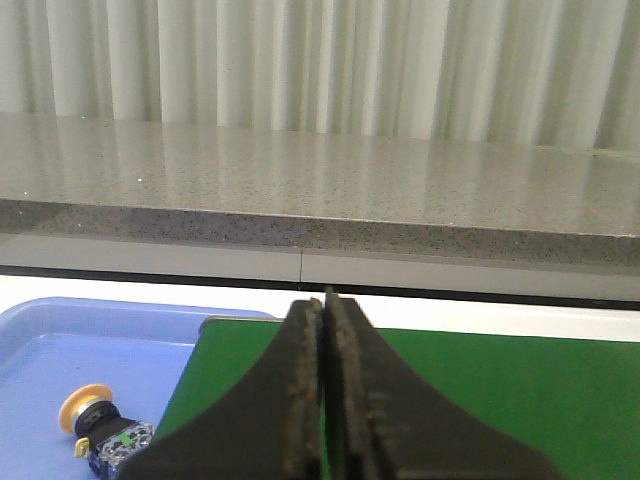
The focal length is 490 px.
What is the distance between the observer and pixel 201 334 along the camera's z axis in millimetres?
370

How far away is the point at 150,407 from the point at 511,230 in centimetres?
40.6

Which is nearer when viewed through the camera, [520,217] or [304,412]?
[304,412]

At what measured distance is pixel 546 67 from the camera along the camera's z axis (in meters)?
0.983

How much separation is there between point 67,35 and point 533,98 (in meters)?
0.951

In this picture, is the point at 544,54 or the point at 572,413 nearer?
the point at 572,413

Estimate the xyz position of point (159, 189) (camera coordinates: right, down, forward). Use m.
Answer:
(-0.203, -0.036, 0.619)

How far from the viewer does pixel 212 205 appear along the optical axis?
1.881 feet

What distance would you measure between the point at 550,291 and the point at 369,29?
63.8 centimetres

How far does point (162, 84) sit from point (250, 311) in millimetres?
698

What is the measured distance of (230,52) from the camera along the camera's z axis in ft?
3.284

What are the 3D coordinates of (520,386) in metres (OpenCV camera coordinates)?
(0.132, 0.112, 0.328)

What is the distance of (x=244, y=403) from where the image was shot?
2.88 inches

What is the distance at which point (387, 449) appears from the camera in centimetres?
6.0

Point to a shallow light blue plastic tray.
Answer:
[59, 335]

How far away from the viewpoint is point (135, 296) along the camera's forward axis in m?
0.555

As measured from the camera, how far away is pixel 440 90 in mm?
1002

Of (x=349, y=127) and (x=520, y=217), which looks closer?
(x=520, y=217)
